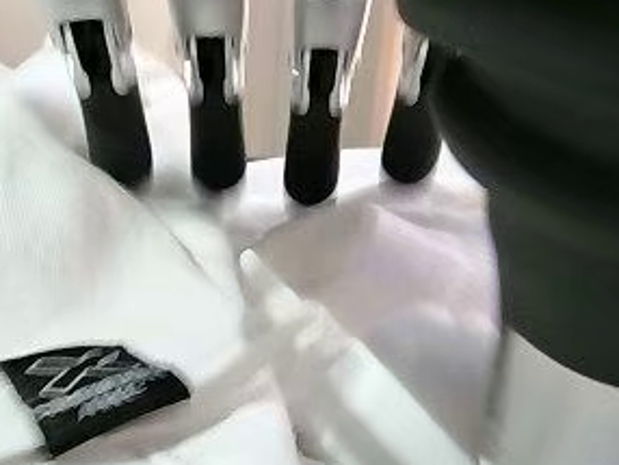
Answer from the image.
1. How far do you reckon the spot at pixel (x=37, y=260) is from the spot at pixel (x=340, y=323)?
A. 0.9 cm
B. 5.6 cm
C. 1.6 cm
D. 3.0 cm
B.
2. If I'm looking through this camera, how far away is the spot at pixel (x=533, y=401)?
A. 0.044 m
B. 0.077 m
B.
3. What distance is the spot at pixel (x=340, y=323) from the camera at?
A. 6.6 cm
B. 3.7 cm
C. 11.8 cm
C.
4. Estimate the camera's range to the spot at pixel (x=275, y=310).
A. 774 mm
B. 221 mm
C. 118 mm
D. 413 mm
C.
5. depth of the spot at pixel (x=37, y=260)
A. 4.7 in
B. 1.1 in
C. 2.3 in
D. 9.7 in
A.
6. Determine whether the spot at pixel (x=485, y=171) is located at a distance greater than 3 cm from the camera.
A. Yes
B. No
A.
